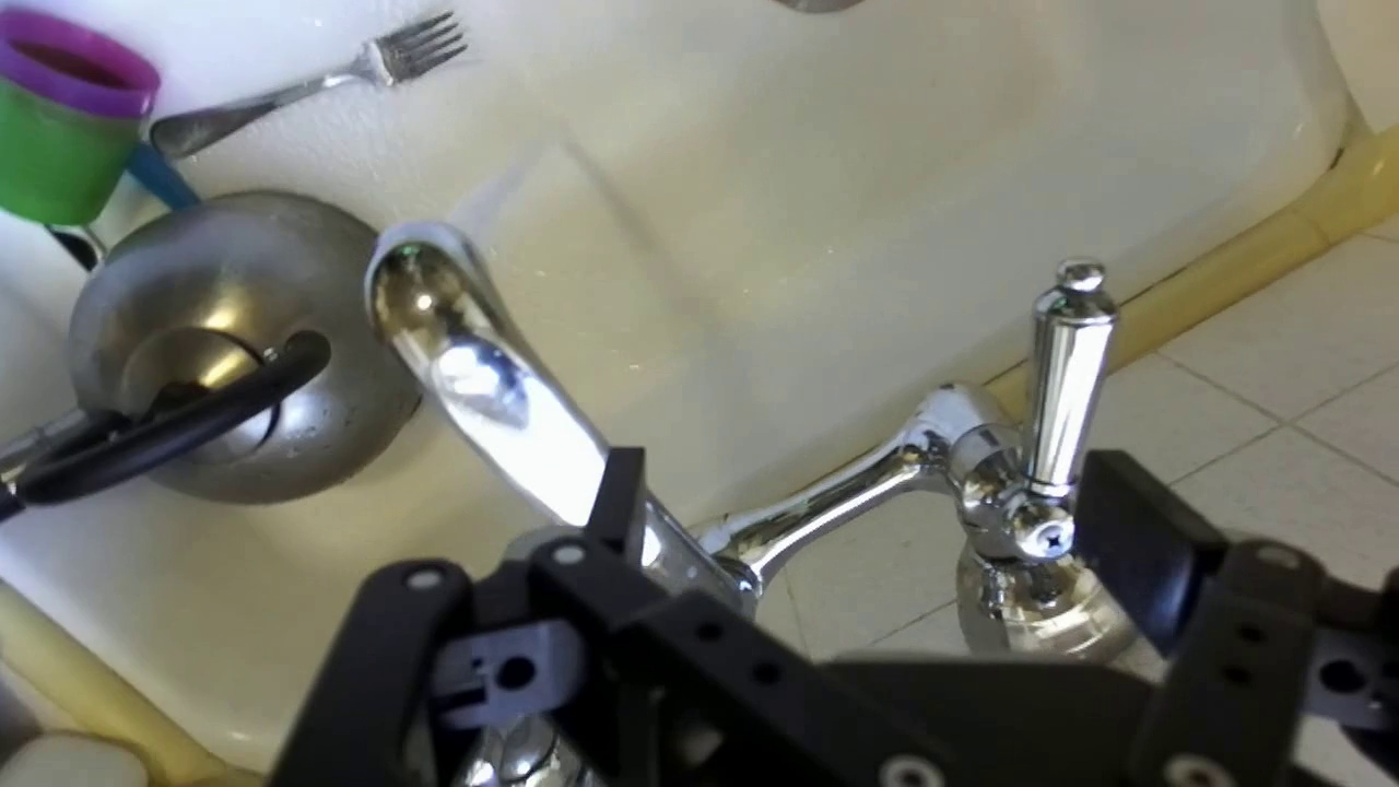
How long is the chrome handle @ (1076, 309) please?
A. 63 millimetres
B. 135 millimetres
A.
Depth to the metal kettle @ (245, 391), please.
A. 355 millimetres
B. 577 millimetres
A.
